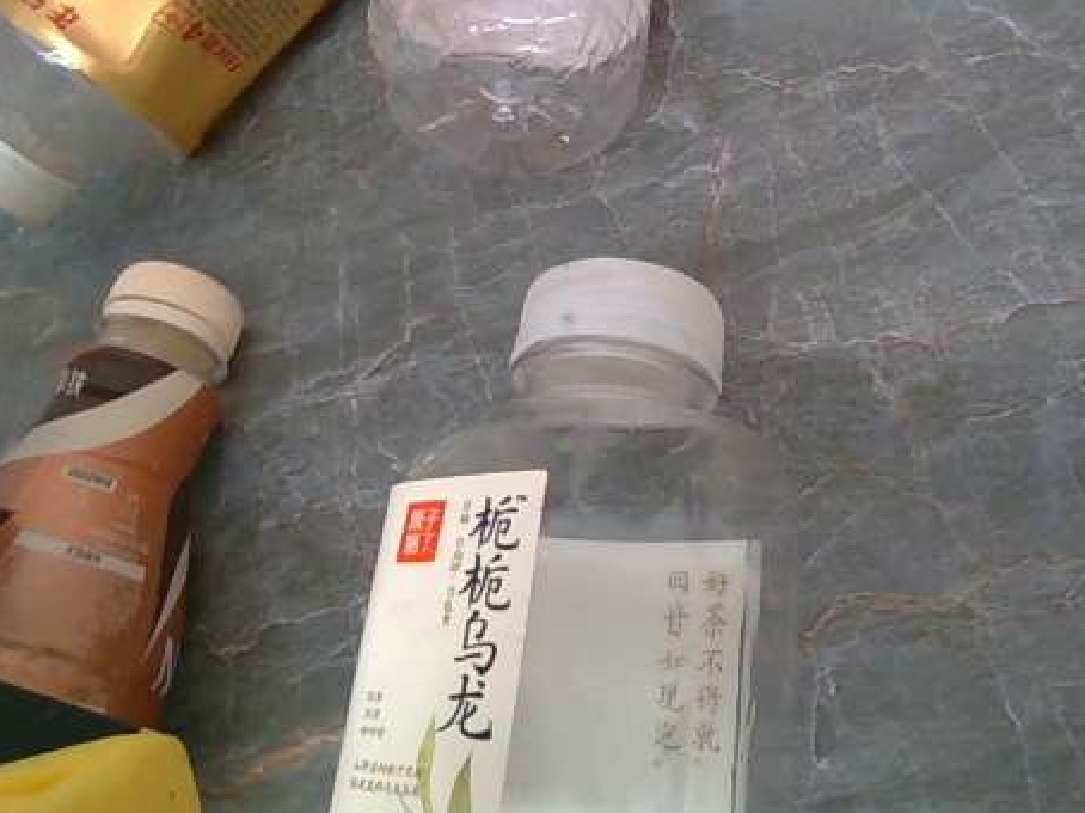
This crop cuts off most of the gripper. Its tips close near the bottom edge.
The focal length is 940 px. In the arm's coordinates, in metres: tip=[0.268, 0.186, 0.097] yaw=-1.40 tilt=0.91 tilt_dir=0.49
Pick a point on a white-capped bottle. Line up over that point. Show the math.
White-capped bottle: pixel (510, 8)
Spot straight below the gripper: (838, 796)
Error right in the image ≈ -0.047 m
Error up in the image ≈ 0.157 m
Image right, in the arm's axes = (cos(yaw), sin(yaw)) = (cos(-1.40), sin(-1.40)) = (0.170, -0.985)
Image up, in the arm's axes = (-sin(yaw), cos(yaw)) = (0.985, 0.170)
Move = error right · image right + error up · image up = -0.047 · (0.170, -0.985) + 0.157 · (0.985, 0.170) = (0.147, 0.073) m
Target = tip + move = (0.268, 0.186) + (0.147, 0.073) = (0.415, 0.259) m
Distance to move = √(0.147² + 0.073²) = 0.164 m
Lined up already (within 0.02 m)? 0.164 ≥ 0.02, so no
